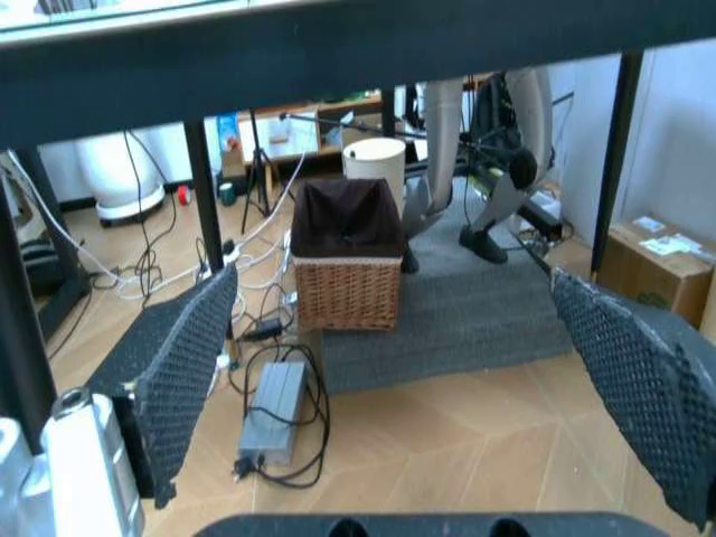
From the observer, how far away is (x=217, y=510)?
0.859 metres

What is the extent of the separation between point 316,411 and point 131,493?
3.348 ft

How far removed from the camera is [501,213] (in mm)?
1234

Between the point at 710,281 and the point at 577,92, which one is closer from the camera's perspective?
the point at 710,281

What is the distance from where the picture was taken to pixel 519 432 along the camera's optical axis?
0.939 m

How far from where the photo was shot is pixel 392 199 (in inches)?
47.93

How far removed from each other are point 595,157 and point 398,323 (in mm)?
1089

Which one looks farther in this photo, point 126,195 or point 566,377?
point 126,195

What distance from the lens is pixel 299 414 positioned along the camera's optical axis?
1036mm

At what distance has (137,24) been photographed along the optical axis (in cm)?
18.8

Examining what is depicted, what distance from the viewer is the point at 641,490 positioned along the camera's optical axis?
31.64 inches

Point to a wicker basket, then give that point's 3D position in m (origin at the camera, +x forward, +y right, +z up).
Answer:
(348, 270), at (1.010, -0.021, -0.006)

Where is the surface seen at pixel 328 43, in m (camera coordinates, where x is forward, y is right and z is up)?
(0.204, -0.016, 0.095)

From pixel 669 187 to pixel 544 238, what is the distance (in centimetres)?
39.9

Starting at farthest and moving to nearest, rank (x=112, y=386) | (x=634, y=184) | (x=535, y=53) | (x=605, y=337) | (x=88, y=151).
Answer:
(x=88, y=151), (x=634, y=184), (x=535, y=53), (x=605, y=337), (x=112, y=386)

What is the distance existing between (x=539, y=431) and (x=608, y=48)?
2.908 feet

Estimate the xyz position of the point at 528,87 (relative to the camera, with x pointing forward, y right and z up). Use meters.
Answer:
(1.014, 0.486, 0.378)

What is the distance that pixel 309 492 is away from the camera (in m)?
0.875
